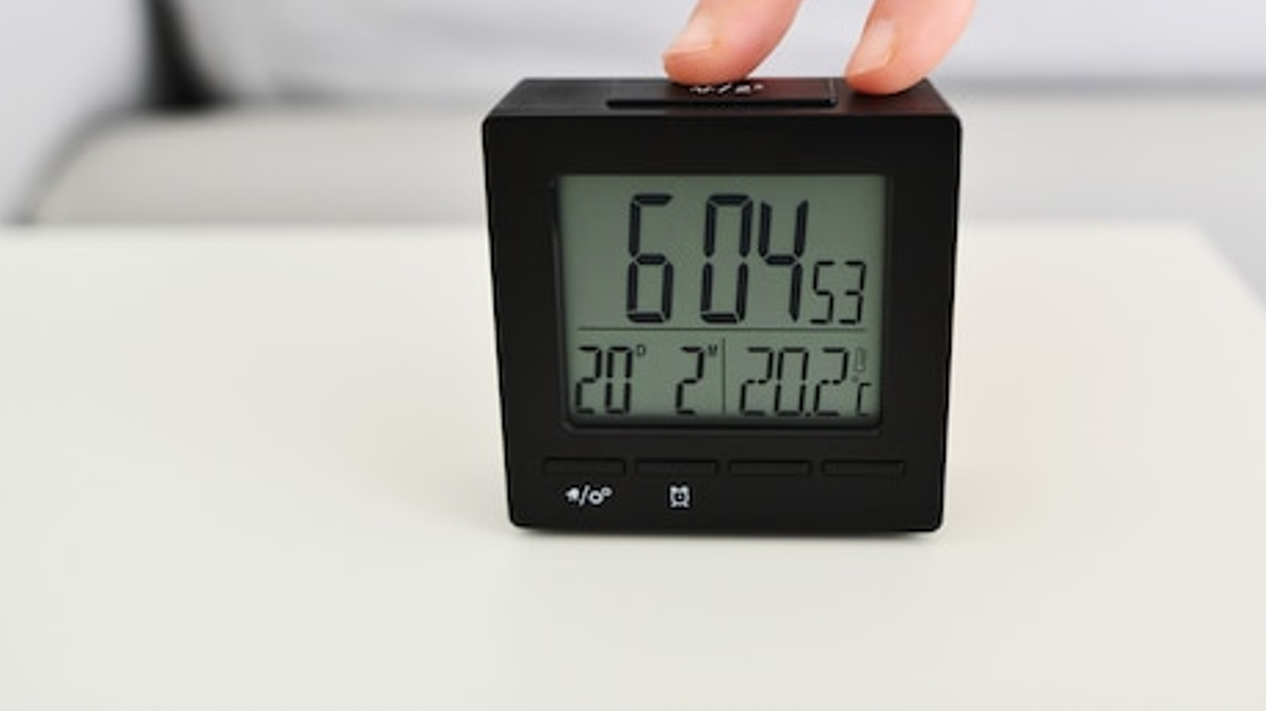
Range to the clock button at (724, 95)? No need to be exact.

15 in

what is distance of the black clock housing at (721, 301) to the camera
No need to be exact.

15 in

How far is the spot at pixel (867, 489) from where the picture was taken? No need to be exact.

15 in

